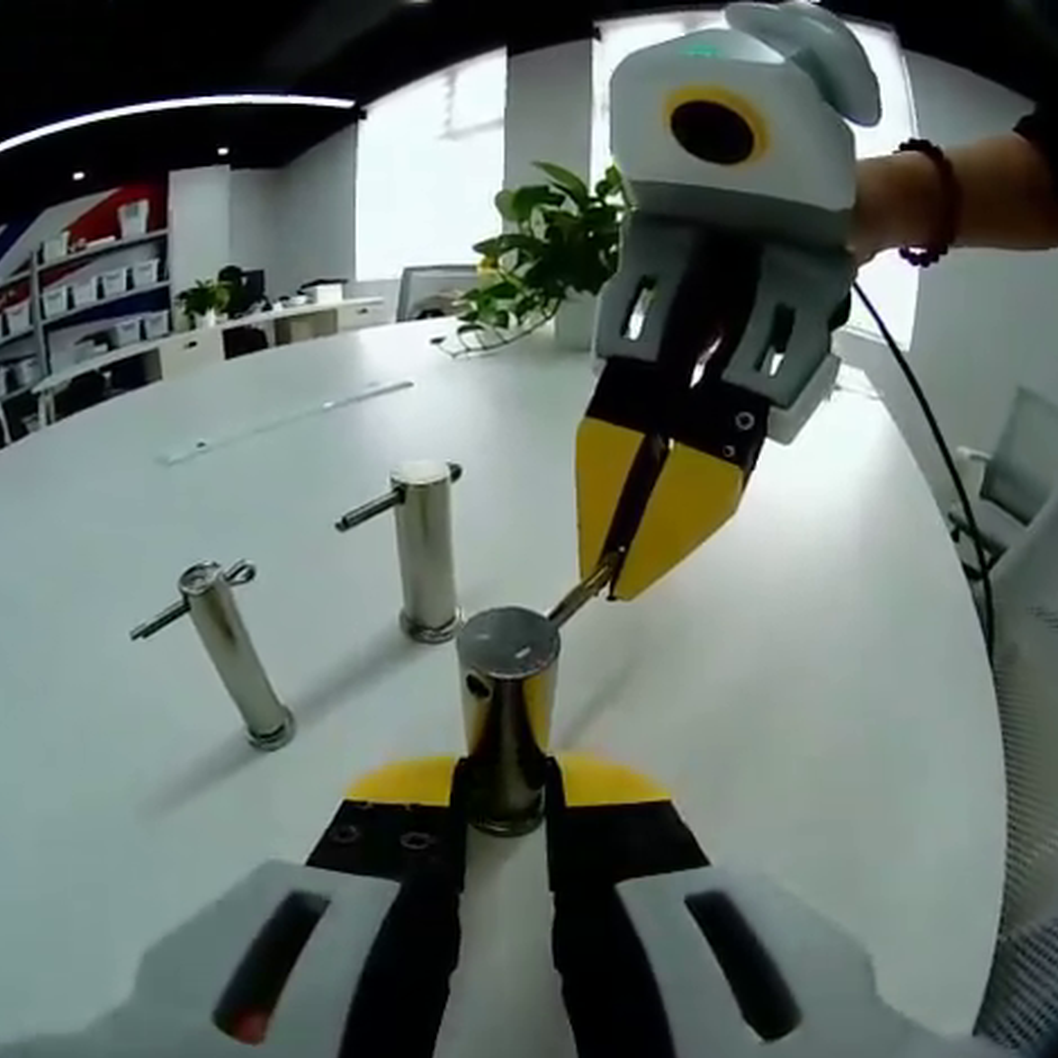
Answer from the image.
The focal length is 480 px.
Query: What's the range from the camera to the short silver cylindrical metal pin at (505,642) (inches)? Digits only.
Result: 4
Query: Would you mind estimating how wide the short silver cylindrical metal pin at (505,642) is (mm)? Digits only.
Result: 18
